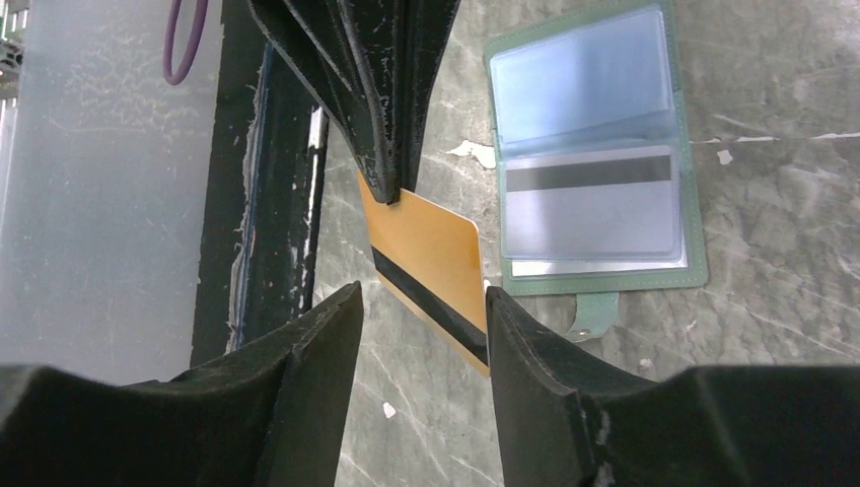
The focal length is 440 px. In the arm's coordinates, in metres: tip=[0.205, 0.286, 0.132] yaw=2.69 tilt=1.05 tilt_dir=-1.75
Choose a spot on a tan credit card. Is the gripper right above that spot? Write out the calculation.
Tan credit card: at (422, 235)
Spot straight below the gripper: (428, 296)
Offset right in the picture ≈ 0.002 m
Offset up in the picture ≈ 0.020 m
Picture right, in the arm's axes = (cos(yaw), sin(yaw)) = (cos(2.69), sin(2.69)) = (-0.900, 0.436)
Picture up, in the arm's axes = (-sin(yaw), cos(yaw)) = (-0.436, -0.900)
Move = offset right × picture right + offset up × picture up = 0.002 × (-0.900, 0.436) + 0.020 × (-0.436, -0.900) = (-0.011, -0.017) m
New position = tip + move = (0.205, 0.286) + (-0.011, -0.017) = (0.194, 0.269) m
Length of the move = √((-0.011)² + (-0.017)²) = 0.02025 m
Lined up (within 0.02 m)? 0.02025 ≥ 0.02, so no
